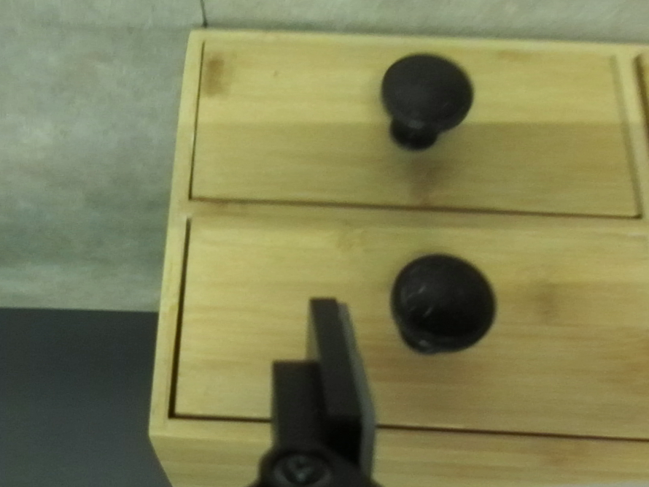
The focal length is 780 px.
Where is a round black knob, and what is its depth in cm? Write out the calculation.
Pixel: (428, 93)
Endpoints: (394, 62), (448, 129)
Apparent size = sqrt((448 - 394)**2 + (129 - 62)**2) = 86 px
Physical size ~ 3.0 cm
Distance from the camera = focal length * physical size / apparent size = 780 * 3.0 / 86 = 27.2 cm
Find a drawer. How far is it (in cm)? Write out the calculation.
Pixel: (292, 142)
Endpoints: (196, 114), (624, 131)
Apparent size = sqrt((624 - 196)**2 + (131 - 114)**2) = 428 px
Physical size ~ 15.4 cm
Distance from the camera = focal length * physical size / apparent size = 780 * 15.4 / 428 = 28.1 cm
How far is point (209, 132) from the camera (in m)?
0.28
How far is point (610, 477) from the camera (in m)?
0.23
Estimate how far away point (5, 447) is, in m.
0.61
